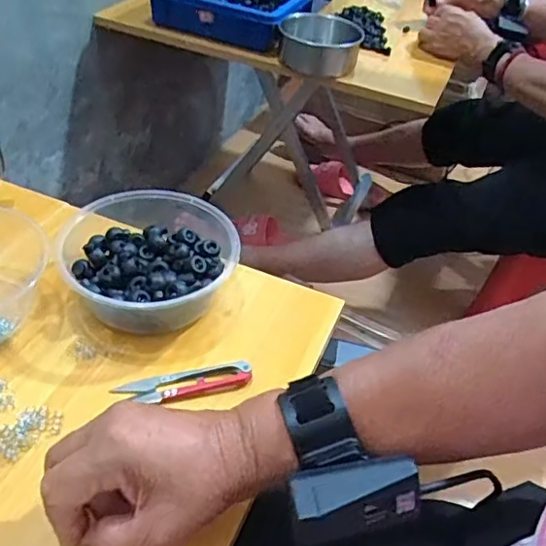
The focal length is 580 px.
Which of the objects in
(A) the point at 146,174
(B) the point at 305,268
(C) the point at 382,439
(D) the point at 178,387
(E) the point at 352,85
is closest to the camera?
(C) the point at 382,439

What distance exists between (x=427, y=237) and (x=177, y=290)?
668 millimetres

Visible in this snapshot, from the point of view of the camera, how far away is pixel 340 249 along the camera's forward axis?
1.079 metres

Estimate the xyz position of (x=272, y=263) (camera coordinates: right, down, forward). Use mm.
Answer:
(-1, -18, 1116)

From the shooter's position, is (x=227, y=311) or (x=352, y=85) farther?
(x=352, y=85)

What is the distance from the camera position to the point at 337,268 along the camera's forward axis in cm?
110.0

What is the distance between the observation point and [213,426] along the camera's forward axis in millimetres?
330

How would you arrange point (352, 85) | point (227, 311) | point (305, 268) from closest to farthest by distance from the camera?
point (227, 311)
point (352, 85)
point (305, 268)

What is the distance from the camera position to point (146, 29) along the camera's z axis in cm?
91.4

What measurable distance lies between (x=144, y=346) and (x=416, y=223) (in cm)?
65.3

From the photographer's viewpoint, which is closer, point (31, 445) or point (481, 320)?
point (481, 320)

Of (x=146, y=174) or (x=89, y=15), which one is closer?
(x=89, y=15)

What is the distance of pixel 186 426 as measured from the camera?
0.325m

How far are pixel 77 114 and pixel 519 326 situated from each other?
2.895ft

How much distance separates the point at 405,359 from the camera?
33.5 cm

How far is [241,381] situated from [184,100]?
967 mm

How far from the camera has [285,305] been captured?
52.2cm

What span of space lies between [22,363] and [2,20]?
0.583m

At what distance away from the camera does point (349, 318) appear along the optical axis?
0.881 metres

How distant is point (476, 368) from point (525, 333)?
0.033 metres

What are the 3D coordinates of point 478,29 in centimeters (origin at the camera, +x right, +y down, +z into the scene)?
(32.6, -38.6, 92.0)

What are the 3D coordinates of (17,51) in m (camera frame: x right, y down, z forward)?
(-0.369, -0.320, 0.840)

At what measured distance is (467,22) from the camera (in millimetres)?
921
